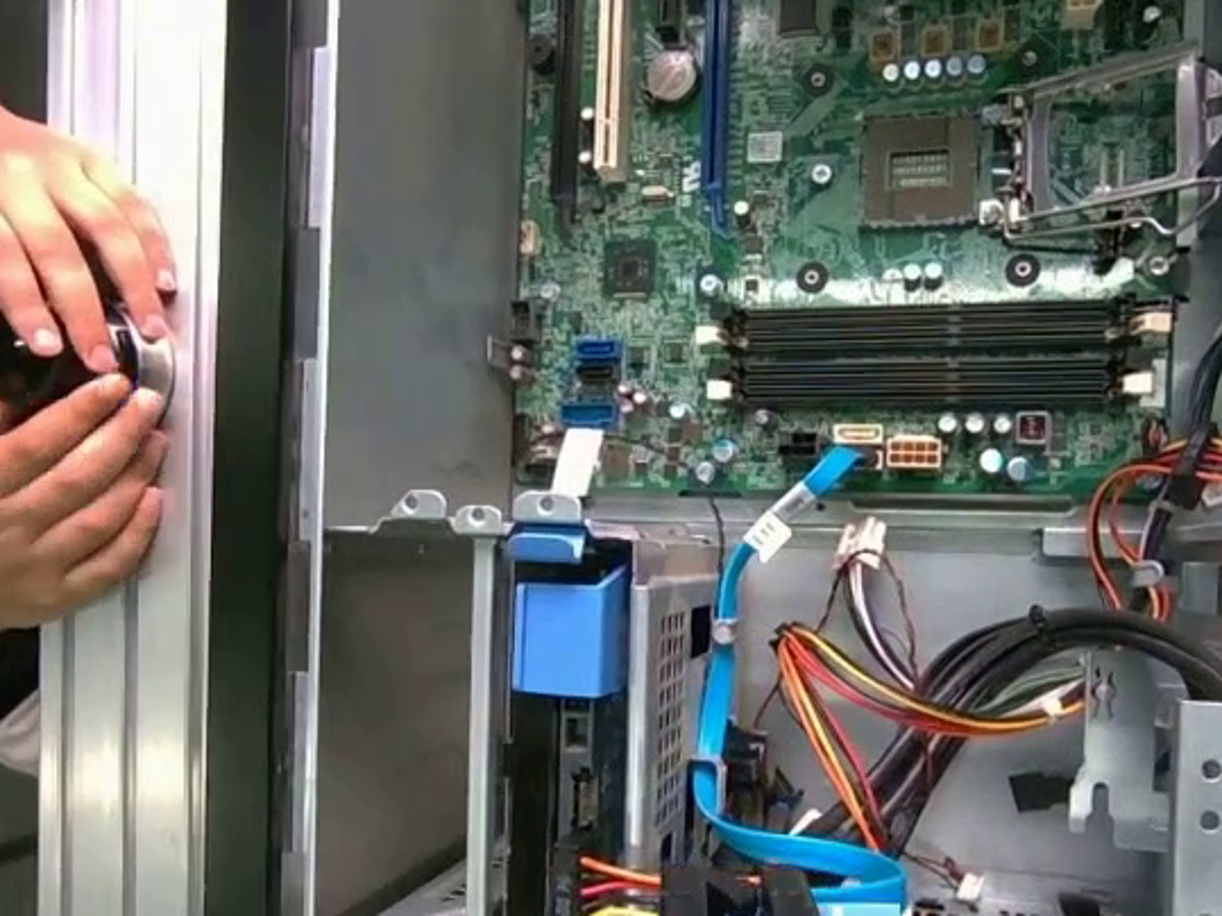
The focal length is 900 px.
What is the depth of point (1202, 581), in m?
0.267
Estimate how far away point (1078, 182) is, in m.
0.312
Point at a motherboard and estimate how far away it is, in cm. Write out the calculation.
Pixel: (821, 225)
Edge pixels: (520, 249), (1177, 249)
Size in the image = 1177 - 520 = 657 px
Real size ≈ 24.2 cm
Depth = focal length · real size / size in the image = 900 · 24.2 / 657 = 33.2 cm
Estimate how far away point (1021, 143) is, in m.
0.311
